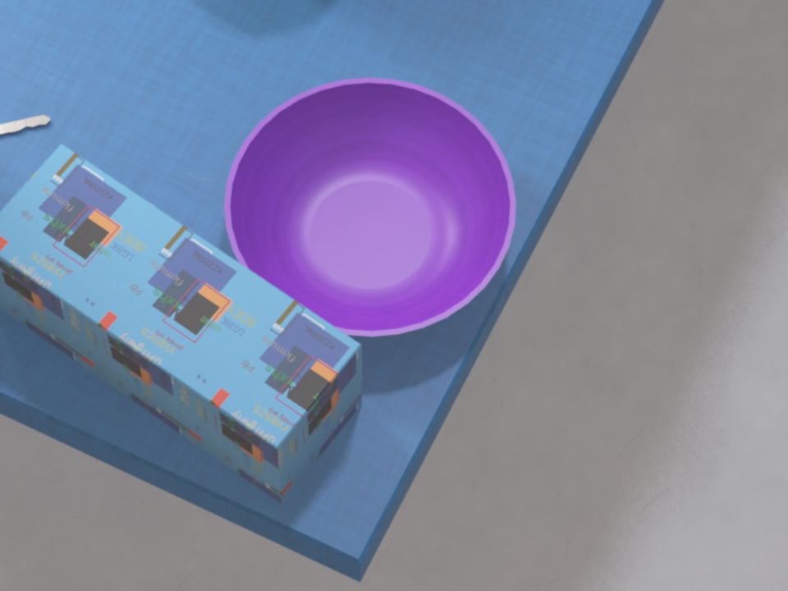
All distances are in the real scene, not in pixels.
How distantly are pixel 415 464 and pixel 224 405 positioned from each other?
128 mm

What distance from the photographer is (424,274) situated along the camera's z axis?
141.6 cm

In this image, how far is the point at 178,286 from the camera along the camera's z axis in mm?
1332

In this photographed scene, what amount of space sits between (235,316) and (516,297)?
88.8 cm

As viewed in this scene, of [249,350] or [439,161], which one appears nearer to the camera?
[249,350]

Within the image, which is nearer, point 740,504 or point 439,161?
point 439,161

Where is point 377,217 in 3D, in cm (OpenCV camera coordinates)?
(-0.9, -4.2, 143.1)

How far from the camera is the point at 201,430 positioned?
1351mm

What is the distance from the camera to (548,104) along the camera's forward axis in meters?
1.467

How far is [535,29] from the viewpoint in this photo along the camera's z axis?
1.488m

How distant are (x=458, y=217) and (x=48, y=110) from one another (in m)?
0.235

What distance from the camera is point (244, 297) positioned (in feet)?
4.364

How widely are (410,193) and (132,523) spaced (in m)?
0.741

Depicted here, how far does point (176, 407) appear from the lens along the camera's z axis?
1.348 meters

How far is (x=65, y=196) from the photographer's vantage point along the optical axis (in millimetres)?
1354

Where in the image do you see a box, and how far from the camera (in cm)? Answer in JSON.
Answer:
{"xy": [176, 323], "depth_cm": 132.4}

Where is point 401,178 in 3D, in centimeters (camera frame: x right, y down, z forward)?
(0.4, -6.3, 144.1)

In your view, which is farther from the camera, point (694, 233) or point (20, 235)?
point (694, 233)
